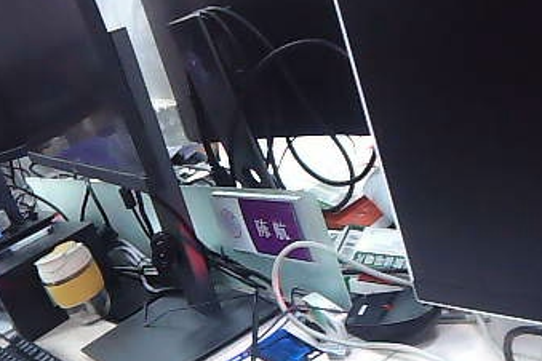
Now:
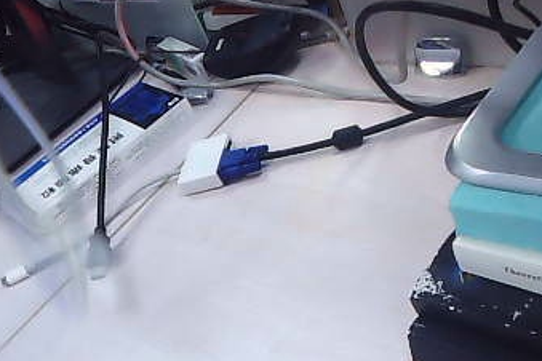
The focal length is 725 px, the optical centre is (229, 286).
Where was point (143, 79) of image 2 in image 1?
[285, 325]
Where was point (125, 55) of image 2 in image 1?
[273, 303]
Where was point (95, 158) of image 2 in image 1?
out of view
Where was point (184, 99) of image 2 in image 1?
[324, 354]
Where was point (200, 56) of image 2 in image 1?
[343, 317]
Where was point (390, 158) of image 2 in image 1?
out of view
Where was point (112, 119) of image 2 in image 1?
out of view
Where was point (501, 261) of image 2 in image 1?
out of view
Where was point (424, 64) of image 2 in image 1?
out of view
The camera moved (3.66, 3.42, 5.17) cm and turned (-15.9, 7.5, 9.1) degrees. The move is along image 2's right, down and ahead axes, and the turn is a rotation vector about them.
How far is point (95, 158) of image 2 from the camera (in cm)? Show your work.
Match in image 1: out of view, so can't triangulate
Depth by eye ~ 70.0 cm
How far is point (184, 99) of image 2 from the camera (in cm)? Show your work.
Match in image 1: (324, 354)
Lens distortion: small
Without the rotation = (324, 354) rotated by (15.9, -7.5, -9.1) degrees = (222, 143)
Shift in y = 143 - 99 = 44 px
Pixels from centre = 143 - 286 = -143 px
Depth = (focal length * move down - pixels from centre * move ahead) / shift = (725 * 3.42 - (-143) * 5.17) / 44 = (2479.5 - (-739.31)) / 44 = 3218.81 / 44 = 73.2 cm
